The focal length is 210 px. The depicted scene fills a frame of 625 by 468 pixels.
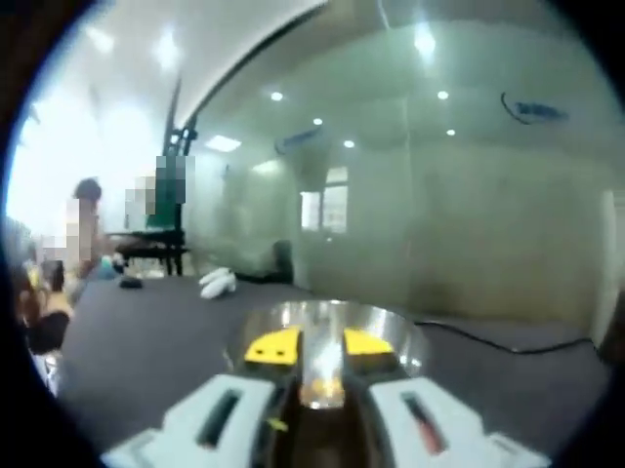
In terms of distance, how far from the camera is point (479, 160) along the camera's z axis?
370 millimetres

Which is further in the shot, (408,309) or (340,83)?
(340,83)

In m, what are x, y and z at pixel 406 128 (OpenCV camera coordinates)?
(0.239, -0.303, 0.484)

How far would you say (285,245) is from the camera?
776 mm

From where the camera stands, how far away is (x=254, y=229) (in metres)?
0.902

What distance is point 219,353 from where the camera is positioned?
253 mm

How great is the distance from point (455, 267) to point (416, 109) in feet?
1.463

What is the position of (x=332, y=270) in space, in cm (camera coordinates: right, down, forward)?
(3.5, 11.1, 65.0)

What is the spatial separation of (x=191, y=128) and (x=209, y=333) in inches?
37.59

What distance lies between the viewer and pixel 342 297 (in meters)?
0.630

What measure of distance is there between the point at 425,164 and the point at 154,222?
99.4 cm

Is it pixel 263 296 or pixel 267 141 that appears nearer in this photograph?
pixel 263 296

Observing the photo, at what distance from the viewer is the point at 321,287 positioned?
67.7 cm

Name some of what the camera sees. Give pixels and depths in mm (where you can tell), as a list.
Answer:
- bowl (391,327): 212 mm
- black cable (488,341)

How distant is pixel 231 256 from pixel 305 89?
3.002 feet

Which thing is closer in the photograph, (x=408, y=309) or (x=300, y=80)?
(x=408, y=309)

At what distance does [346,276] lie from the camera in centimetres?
62.0

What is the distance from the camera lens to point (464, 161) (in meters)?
0.396
